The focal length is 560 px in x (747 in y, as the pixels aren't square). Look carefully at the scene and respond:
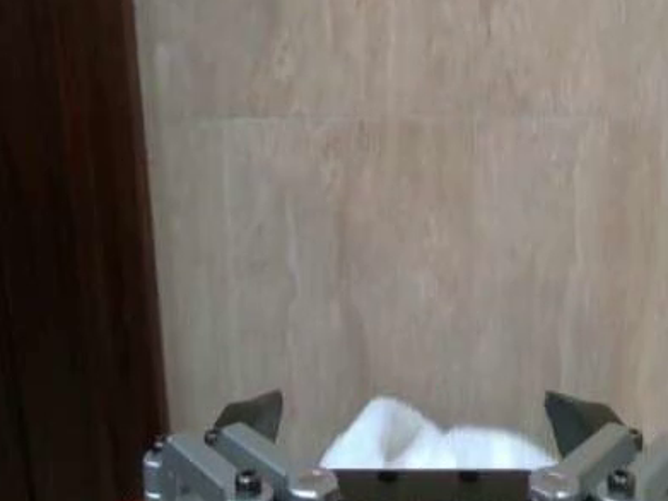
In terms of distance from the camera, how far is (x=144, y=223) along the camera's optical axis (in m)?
0.418

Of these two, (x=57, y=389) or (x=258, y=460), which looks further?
(x=57, y=389)

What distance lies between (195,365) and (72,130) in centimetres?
16.1

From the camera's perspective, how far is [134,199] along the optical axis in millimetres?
412

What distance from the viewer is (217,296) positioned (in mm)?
447

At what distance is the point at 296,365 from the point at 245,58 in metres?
0.183

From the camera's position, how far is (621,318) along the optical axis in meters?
0.421

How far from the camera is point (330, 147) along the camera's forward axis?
41.2cm

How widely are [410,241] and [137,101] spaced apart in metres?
0.213

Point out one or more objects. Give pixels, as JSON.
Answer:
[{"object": "towel", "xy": [424, 445]}]

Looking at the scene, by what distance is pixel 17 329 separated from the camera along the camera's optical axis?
59.5 cm

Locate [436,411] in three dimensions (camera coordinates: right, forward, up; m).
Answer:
(0.086, 0.452, -0.099)

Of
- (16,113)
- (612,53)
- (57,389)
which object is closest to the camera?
(612,53)

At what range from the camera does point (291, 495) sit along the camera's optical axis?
0.124 meters

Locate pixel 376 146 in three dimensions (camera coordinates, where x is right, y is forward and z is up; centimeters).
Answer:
(3.4, 40.9, 5.9)

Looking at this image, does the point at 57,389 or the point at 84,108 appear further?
the point at 57,389

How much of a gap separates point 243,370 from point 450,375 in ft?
0.551

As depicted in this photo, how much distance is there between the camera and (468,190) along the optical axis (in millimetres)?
409
